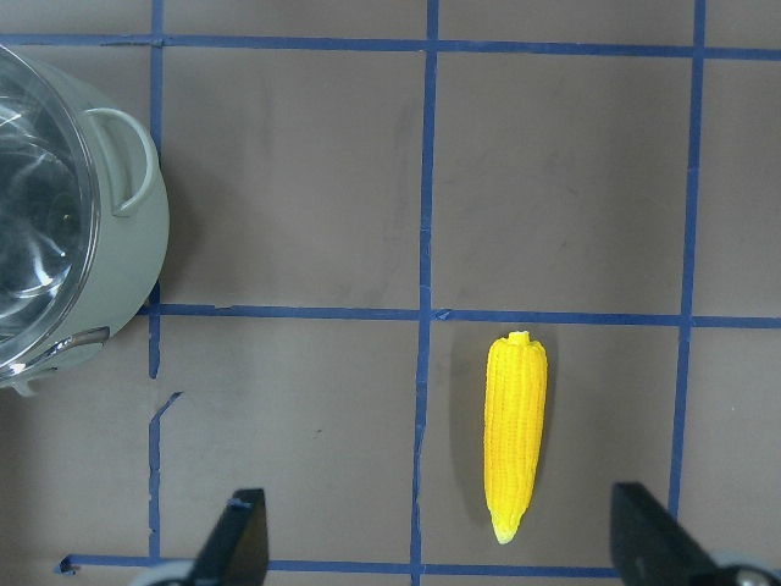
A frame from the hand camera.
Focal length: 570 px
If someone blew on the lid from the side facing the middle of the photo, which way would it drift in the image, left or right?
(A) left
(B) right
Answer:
(A) left
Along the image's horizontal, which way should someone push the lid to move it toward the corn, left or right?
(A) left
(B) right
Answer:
(B) right
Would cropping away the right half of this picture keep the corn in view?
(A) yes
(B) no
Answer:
(B) no
